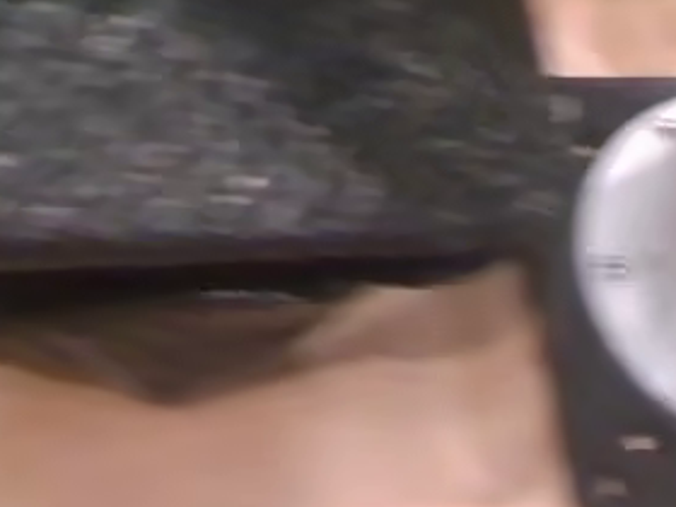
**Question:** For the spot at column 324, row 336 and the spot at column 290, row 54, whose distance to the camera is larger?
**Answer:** spot at column 324, row 336

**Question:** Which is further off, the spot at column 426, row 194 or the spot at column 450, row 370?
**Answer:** spot at column 450, row 370

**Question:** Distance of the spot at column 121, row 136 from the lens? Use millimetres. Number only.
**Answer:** 322

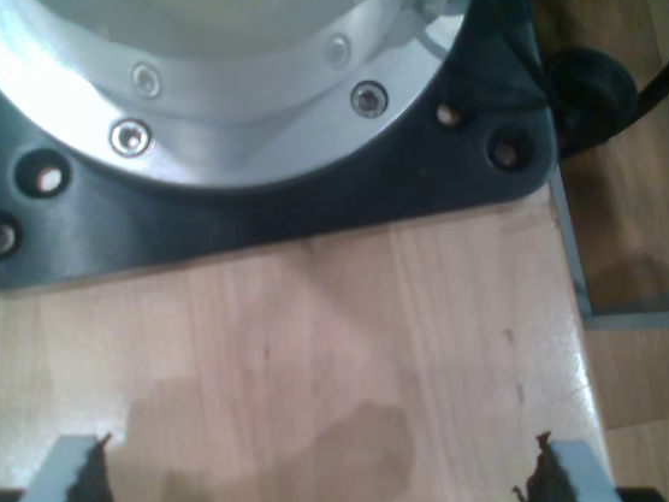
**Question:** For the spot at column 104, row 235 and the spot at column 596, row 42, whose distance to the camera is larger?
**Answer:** spot at column 596, row 42

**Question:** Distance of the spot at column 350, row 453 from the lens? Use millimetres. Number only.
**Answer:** 172

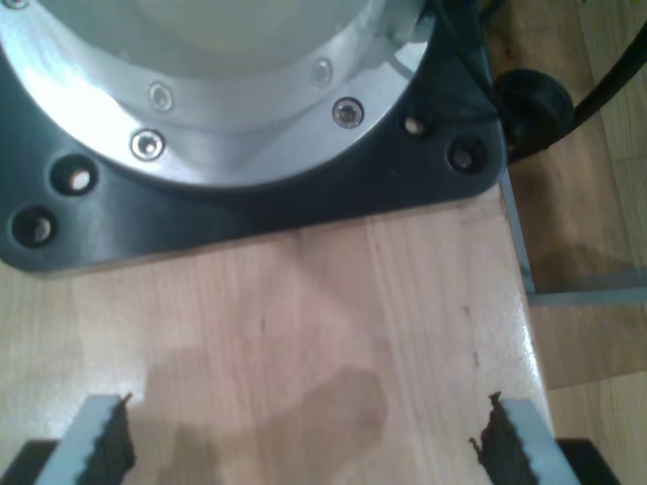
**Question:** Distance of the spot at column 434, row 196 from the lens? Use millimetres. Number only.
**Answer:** 171

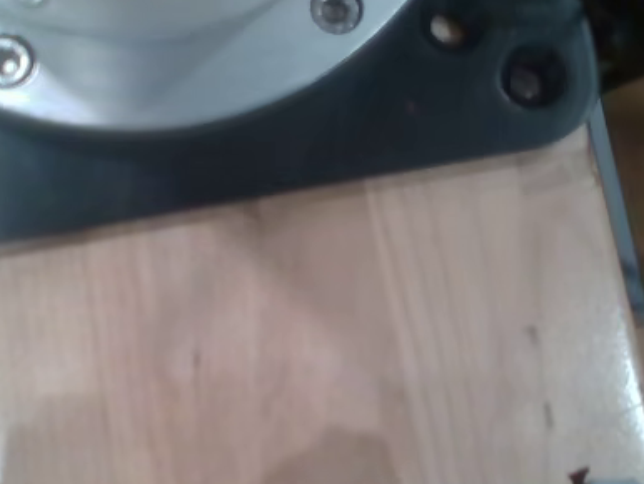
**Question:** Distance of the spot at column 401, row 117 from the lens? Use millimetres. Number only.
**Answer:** 170

